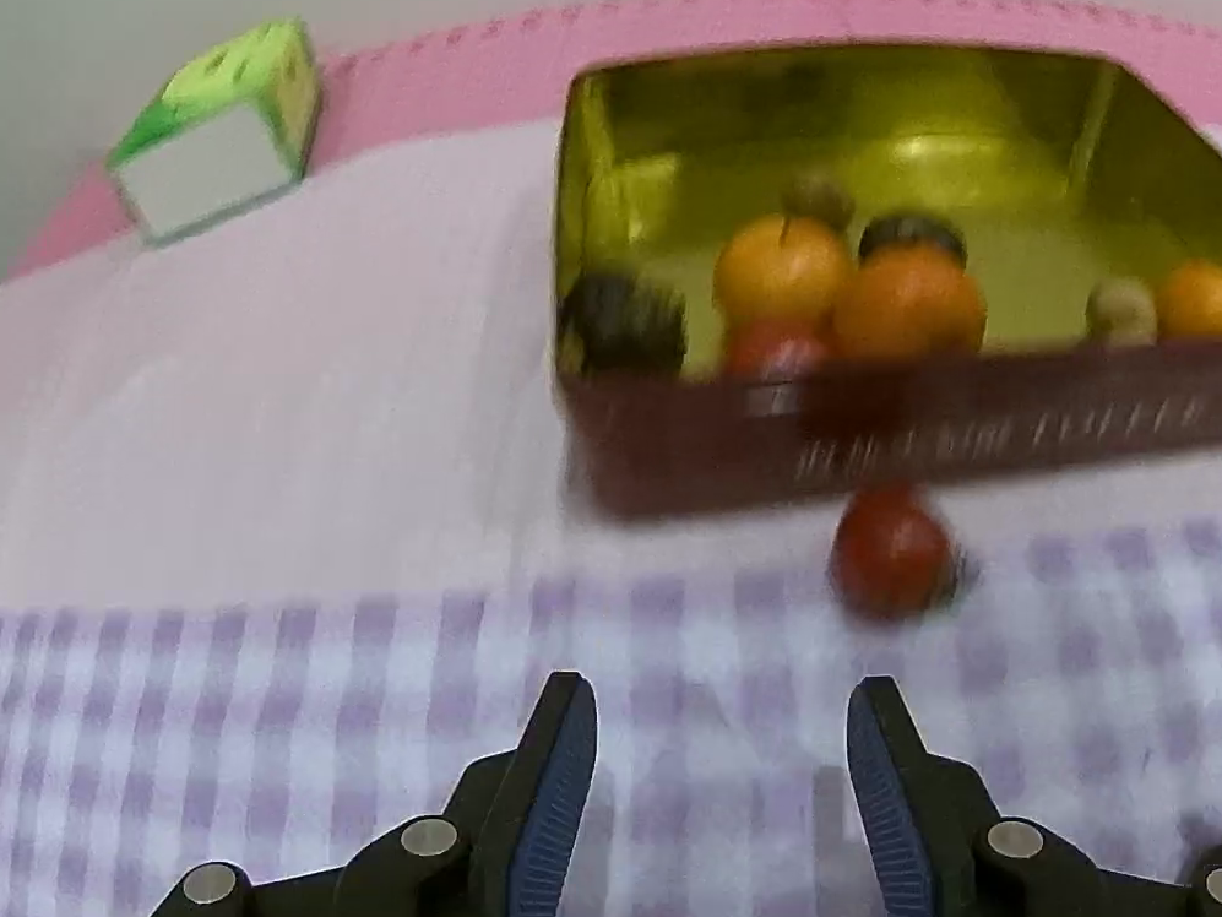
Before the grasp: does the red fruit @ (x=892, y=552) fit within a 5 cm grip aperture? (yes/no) Yes.
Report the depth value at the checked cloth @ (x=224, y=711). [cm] Somewhere near 16.9 cm.
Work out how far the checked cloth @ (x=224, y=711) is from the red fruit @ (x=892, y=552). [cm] It's about 18.0 cm.
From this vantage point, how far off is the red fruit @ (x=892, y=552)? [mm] 163 mm from the camera.
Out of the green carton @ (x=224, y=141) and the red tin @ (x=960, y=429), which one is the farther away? Farther: the green carton
